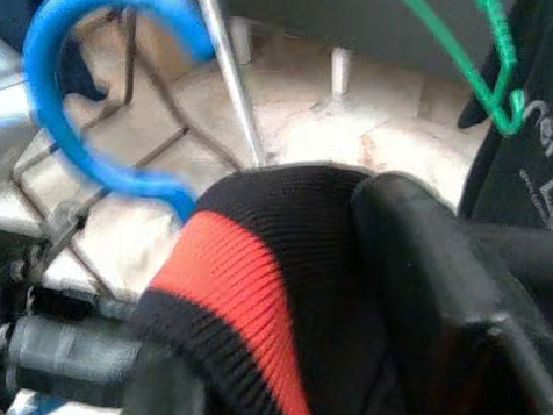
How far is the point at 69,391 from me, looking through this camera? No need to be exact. around 14 centimeters
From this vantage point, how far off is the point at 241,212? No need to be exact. around 8 centimeters
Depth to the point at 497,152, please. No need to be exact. around 59 centimeters
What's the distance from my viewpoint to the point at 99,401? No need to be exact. around 15 centimeters
